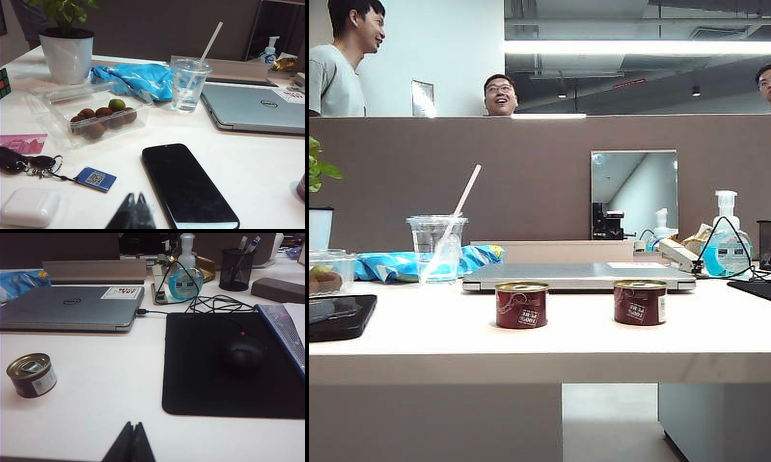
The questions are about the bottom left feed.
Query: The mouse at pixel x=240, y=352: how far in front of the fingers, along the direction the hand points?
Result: 20.7 cm
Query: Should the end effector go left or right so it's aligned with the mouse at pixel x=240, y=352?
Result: right
